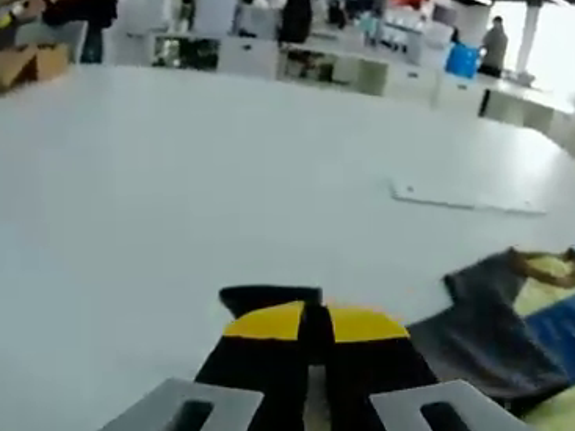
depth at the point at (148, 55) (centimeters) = 228.9
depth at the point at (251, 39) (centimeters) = 193.3
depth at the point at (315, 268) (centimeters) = 30.1
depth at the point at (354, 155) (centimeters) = 52.8
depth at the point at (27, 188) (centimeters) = 32.8
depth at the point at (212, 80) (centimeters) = 86.7
